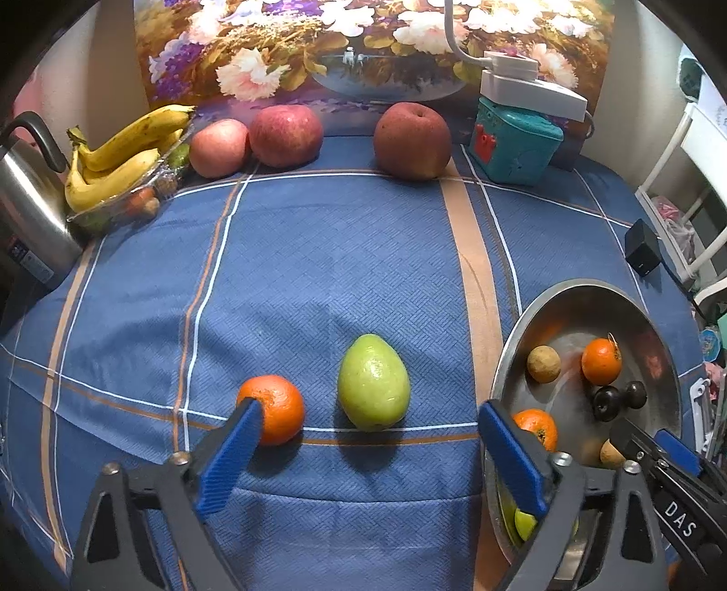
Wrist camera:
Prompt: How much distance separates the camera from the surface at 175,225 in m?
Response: 0.219 m

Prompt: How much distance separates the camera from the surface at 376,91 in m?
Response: 0.232 m

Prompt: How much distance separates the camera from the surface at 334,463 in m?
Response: 0.146 m

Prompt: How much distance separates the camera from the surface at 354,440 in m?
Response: 0.152 m

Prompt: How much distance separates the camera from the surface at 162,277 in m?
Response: 0.195 m

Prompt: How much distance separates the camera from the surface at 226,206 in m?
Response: 0.225 m

